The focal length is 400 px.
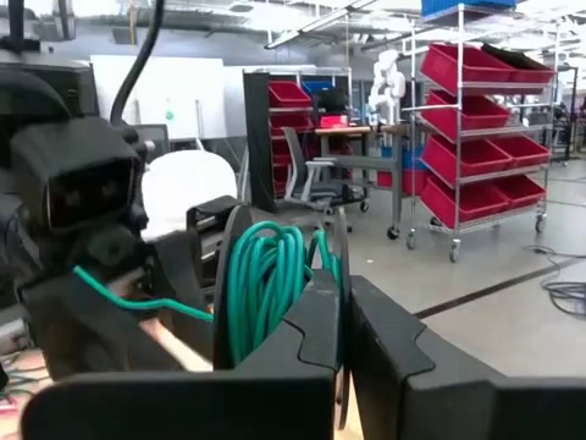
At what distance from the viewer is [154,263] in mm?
227

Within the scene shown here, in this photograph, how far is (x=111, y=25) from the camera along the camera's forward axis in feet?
16.326

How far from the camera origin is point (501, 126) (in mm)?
2928

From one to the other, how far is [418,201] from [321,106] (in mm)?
1596

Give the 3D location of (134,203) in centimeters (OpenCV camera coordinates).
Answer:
(-9.7, -1.0, 24.5)

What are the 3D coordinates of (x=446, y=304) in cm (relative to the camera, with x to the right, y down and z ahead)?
(88.1, 48.7, 223.4)

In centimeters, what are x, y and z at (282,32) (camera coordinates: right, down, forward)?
(-13.6, -254.1, 535.2)

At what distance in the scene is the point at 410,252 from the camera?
3127 millimetres

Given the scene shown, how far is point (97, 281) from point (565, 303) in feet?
8.355

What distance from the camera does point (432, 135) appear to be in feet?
9.897

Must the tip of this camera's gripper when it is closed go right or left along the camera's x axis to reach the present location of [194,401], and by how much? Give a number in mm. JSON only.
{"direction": "left", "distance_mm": 22}

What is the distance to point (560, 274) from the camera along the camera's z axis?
2.516 meters

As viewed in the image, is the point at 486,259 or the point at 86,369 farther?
the point at 486,259

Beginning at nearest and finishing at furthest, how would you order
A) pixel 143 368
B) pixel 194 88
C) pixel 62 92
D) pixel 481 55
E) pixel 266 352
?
pixel 266 352, pixel 143 368, pixel 62 92, pixel 481 55, pixel 194 88

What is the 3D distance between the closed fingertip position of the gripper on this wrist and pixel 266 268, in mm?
23

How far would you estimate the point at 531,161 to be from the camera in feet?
10.334

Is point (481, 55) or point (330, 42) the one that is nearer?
point (481, 55)

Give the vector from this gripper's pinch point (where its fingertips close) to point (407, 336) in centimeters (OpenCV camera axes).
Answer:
(0.6, 0.1, -4.0)

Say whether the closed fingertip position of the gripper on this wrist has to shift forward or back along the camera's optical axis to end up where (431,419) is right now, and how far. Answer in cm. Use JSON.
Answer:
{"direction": "back", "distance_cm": 5.8}

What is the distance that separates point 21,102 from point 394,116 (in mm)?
3343

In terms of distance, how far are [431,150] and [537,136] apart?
121.2 cm

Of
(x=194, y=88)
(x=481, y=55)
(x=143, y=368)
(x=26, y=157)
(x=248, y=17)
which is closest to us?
(x=143, y=368)

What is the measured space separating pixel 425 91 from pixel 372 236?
1314 mm

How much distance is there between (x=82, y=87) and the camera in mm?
241

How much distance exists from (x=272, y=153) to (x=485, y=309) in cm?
294.7

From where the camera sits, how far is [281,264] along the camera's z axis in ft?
0.368

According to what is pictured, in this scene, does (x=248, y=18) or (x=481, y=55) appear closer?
(x=481, y=55)
